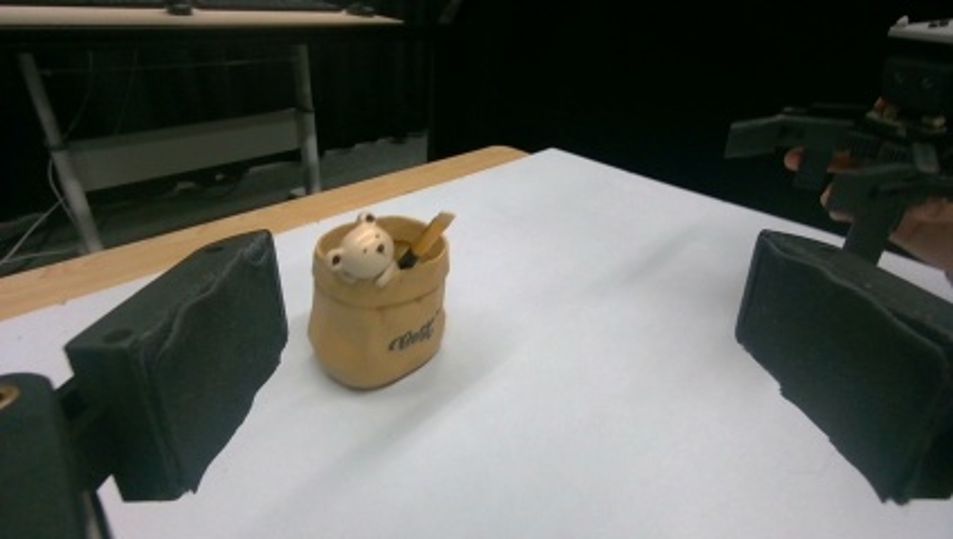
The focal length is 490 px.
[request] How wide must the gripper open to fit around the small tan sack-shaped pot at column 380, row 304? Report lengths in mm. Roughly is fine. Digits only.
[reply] 75
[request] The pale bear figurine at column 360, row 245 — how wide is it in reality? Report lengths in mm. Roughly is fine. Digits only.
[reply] 31
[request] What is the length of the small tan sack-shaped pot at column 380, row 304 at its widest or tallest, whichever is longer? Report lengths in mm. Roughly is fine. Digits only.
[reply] 107
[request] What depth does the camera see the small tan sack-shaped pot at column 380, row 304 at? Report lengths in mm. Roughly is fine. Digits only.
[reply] 260
